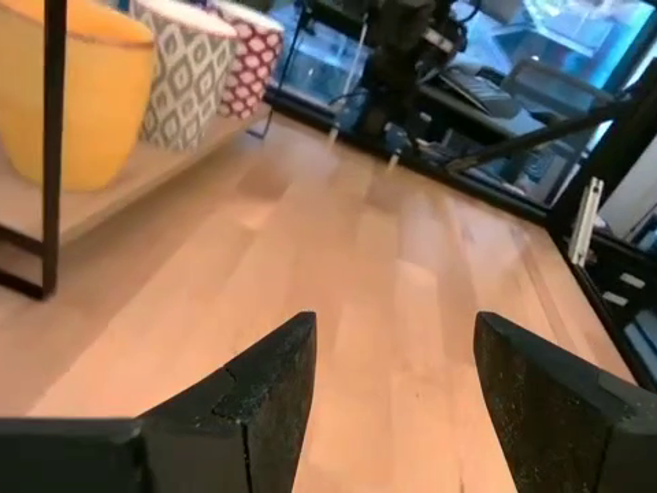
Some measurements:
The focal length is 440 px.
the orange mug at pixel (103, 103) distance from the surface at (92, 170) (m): 0.05
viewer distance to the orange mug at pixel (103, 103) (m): 0.26
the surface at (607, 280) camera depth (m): 0.78
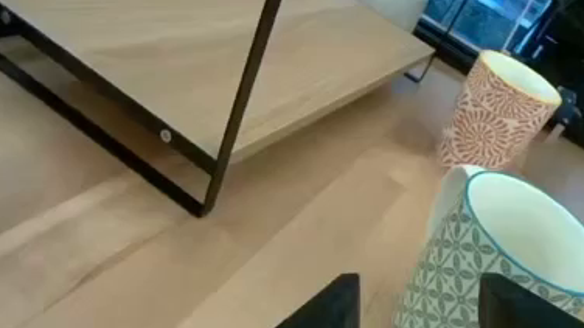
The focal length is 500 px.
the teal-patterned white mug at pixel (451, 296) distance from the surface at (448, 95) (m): 0.45
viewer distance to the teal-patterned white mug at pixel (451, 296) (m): 0.23
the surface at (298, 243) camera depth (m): 0.33
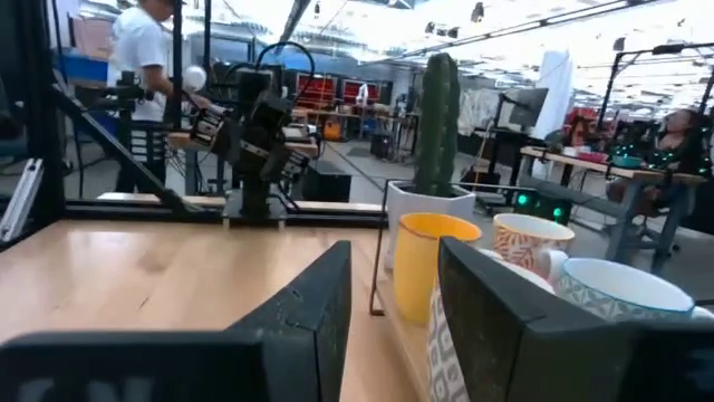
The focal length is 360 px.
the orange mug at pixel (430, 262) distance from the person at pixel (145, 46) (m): 2.05
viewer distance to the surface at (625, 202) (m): 2.93
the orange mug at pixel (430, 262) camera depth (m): 0.35
